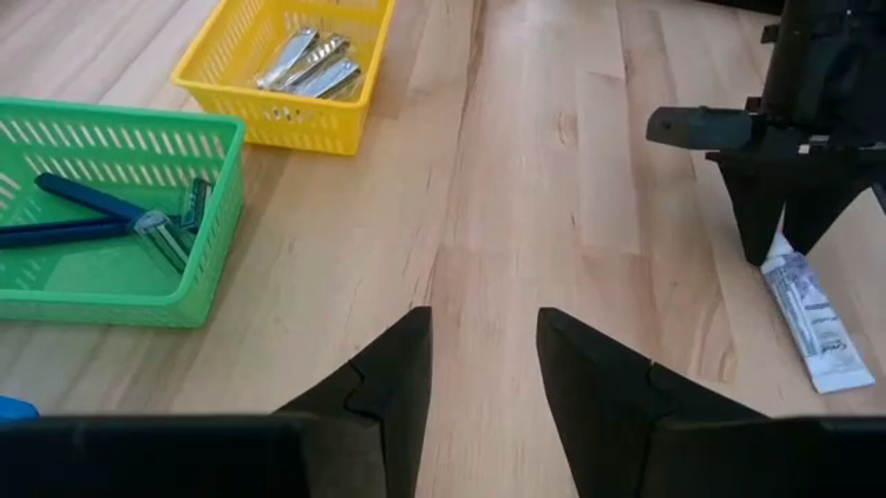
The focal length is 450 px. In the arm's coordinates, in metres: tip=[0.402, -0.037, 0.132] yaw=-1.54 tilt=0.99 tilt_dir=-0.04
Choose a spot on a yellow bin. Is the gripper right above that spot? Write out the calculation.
Yellow bin: pixel (294, 122)
Where the gripper would land: (436, 457)
Gap right in the picture ≈ -0.096 m
Gap up in the picture ≈ 0.181 m
Picture right, in the arm's axes = (cos(yaw), sin(yaw)) = (cos(-1.54), sin(-1.54)) = (0.031, -1.000)
Picture up, in the arm's axes = (-sin(yaw), cos(yaw)) = (1.000, 0.031)
Move = gap right * picture right + gap up * picture up = -0.096 * (0.031, -1.000) + 0.181 * (1.000, 0.031) = (0.178, 0.102) m
New position = tip + move = (0.402, -0.037) + (0.178, 0.102) = (0.580, 0.065) m
Length of the move = sqrt(0.178^2 + 0.102^2) = 0.205 m
Lined up (within 0.02 m)? 0.205 >= 0.02, so no
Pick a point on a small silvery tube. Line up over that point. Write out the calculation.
Small silvery tube: pixel (302, 42)
Where the gripper would land: (436, 457)
Gap right in the picture ≈ -0.115 m
Gap up in the picture ≈ 0.296 m
Picture right, in the arm's axes = (cos(yaw), sin(yaw)) = (cos(-1.54), sin(-1.54)) = (0.031, -1.000)
Picture up, in the arm's axes = (-sin(yaw), cos(yaw)) = (1.000, 0.031)
Move = gap right * picture right + gap up * picture up = -0.115 * (0.031, -1.000) + 0.296 * (1.000, 0.031) = (0.292, 0.124) m
New position = tip + move = (0.402, -0.037) + (0.292, 0.124) = (0.694, 0.087) m
Length of the move = sqrt(0.292^2 + 0.124^2) = 0.317 m
Lined up already (within 0.02 m)? 0.317 >= 0.02, so no
